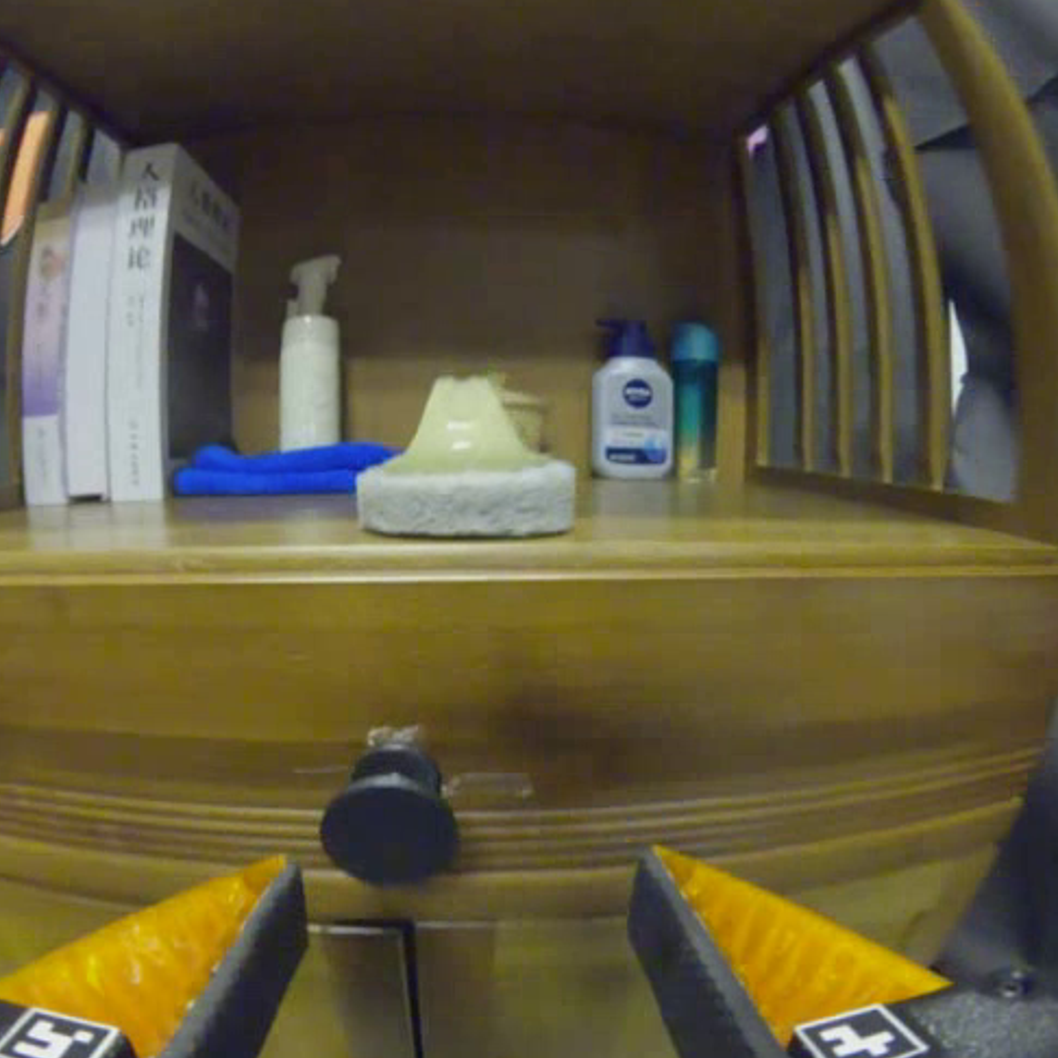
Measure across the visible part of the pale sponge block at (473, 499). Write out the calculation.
True span ≈ 6.8 cm
Edge pixels: (358, 503), (573, 497)
Apparent span = sqrt((573 - 358)^2 + (503 - 497)^2) = 215 px
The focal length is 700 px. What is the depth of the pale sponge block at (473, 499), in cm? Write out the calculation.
Depth = focal length * true span / apparent span = 700 * 6.8 / 215 = 22.1 cm
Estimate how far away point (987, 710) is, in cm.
21.8
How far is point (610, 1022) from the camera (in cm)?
24.8
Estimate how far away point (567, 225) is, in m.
0.49
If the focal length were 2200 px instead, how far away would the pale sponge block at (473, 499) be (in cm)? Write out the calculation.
Depth = focal length * true span / apparent span = 2200 * 6.8 / 215 = 69.6 cm
